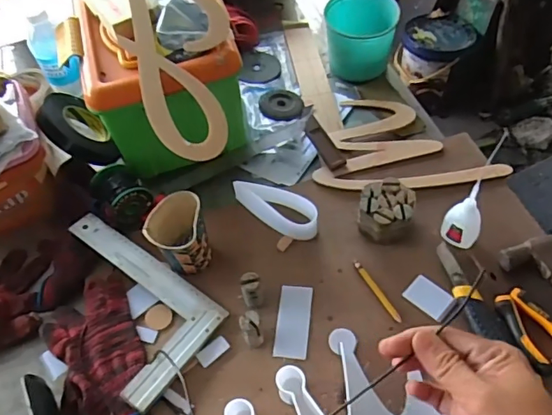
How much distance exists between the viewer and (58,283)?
2.167 feet

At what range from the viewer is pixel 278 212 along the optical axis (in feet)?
2.185

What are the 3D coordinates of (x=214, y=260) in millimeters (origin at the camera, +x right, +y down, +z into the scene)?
(-83, 71, 668)

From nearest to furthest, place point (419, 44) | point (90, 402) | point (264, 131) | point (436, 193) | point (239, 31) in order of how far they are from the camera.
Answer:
1. point (90, 402)
2. point (436, 193)
3. point (264, 131)
4. point (239, 31)
5. point (419, 44)

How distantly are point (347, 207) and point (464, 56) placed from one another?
3.445 feet

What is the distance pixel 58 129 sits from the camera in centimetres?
72.6

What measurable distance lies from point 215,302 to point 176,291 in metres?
0.053

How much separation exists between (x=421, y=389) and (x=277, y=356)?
0.216 metres

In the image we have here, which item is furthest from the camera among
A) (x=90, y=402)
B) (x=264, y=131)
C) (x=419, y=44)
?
(x=419, y=44)

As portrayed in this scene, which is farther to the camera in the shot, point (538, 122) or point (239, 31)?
point (538, 122)

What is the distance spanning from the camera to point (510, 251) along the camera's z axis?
0.603 m

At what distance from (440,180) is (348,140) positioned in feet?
0.520

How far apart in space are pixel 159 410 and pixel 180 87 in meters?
0.388

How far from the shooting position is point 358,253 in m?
0.655

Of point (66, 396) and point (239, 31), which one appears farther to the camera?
point (239, 31)

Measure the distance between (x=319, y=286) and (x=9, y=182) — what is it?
0.453 metres

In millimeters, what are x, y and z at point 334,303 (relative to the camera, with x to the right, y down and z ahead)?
(74, 120, 616)

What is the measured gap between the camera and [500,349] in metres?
0.355

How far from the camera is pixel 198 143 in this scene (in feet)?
1.964

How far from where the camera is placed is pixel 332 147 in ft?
2.434

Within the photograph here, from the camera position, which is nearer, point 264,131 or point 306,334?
point 306,334

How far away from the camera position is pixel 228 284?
25.07 inches

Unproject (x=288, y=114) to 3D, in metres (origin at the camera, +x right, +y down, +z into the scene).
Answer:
(0.021, -0.155, 0.825)
